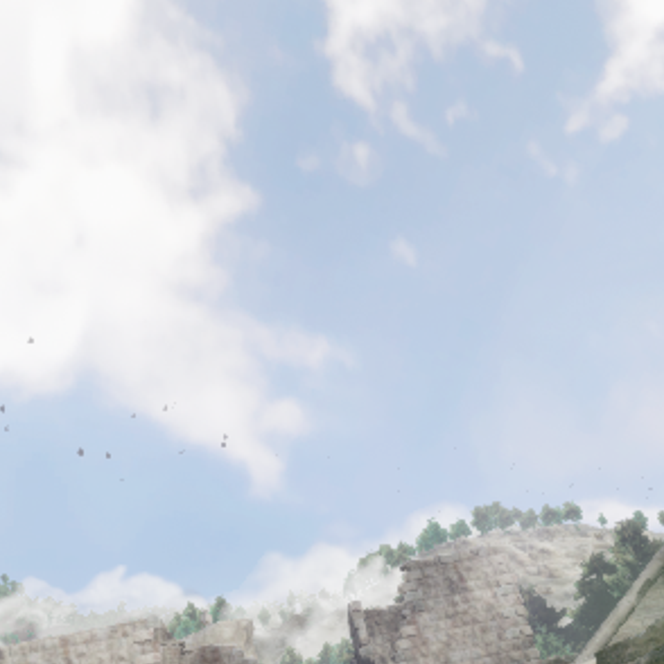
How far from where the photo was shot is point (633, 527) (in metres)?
58.3

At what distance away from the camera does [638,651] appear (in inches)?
446

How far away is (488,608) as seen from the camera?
998 inches

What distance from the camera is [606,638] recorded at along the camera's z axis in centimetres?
1752

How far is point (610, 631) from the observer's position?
17.6 metres
